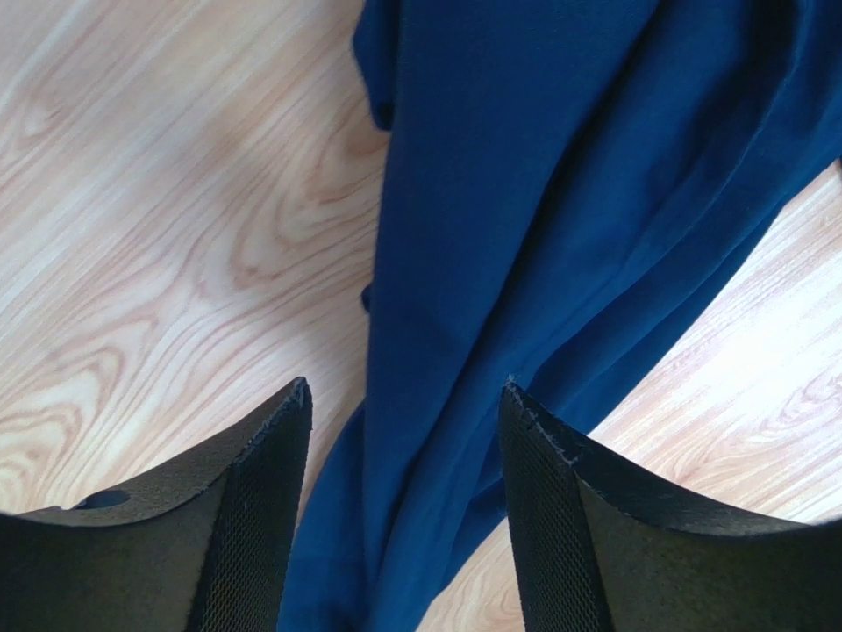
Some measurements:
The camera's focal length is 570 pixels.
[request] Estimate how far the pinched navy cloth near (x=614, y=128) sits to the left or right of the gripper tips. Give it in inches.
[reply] 2 inches to the right.
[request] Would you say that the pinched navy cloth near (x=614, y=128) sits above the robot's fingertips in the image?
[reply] Yes.
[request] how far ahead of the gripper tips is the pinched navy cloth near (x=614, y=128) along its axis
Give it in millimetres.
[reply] About 42 millimetres.
